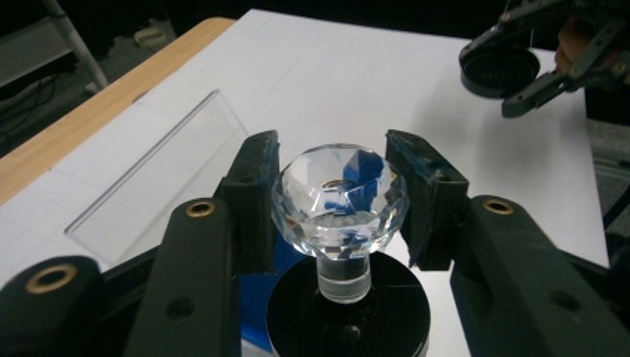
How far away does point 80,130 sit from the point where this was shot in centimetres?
About 39.3 cm
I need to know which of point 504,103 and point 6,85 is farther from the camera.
Point 6,85
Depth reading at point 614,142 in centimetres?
About 119.5 cm
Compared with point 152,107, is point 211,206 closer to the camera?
Yes
